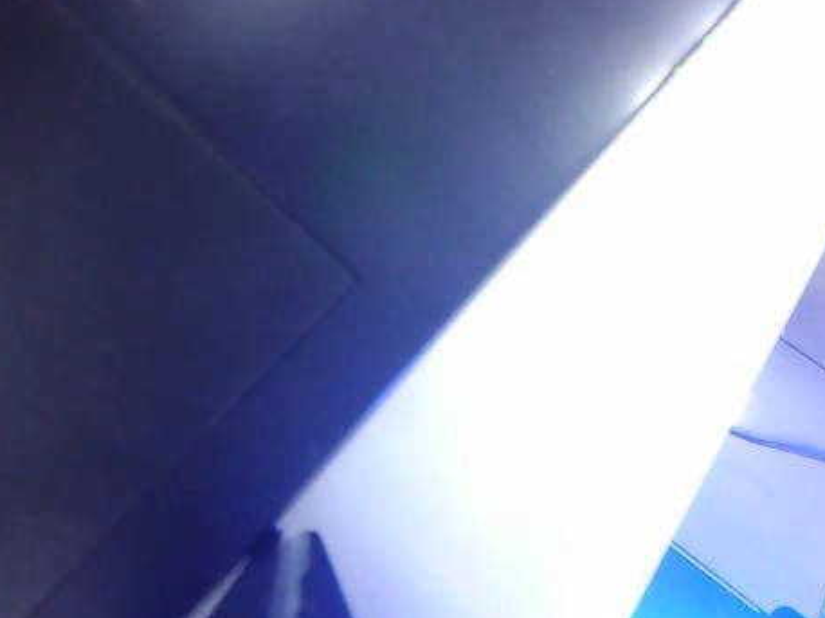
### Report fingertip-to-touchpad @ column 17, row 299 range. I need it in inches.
Roughly 1.6 inches.

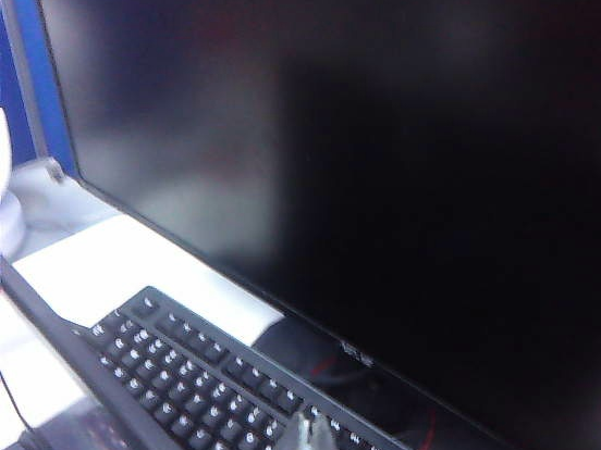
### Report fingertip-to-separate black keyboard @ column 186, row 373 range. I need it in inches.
Roughly 14.5 inches.

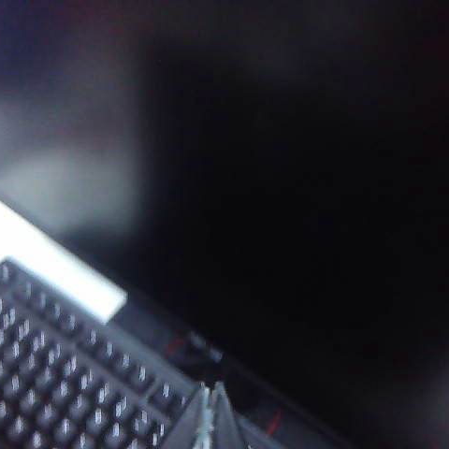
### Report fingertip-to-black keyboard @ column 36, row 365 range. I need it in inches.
Roughly 12.5 inches.

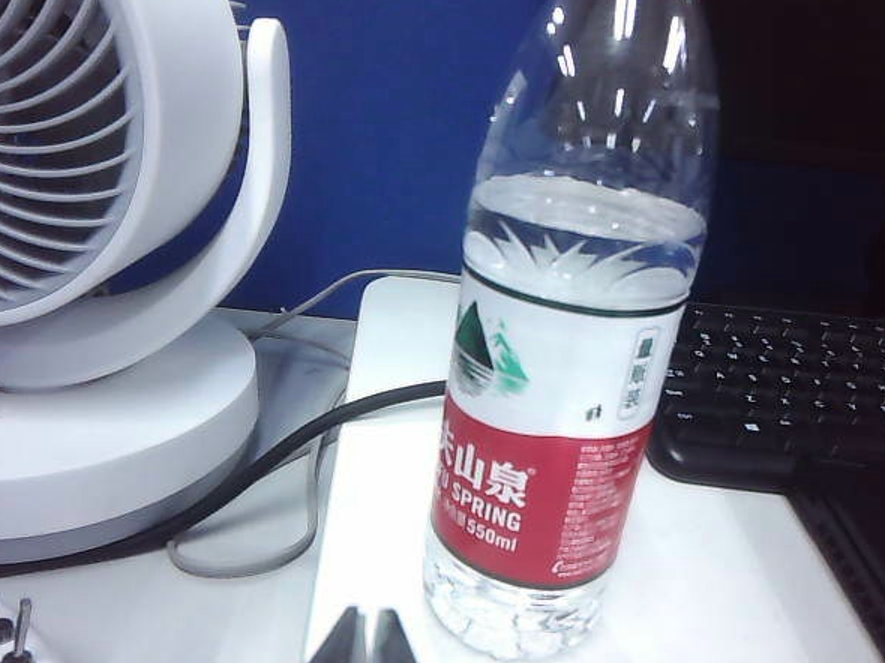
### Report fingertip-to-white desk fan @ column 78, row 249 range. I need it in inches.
Roughly 8.9 inches.

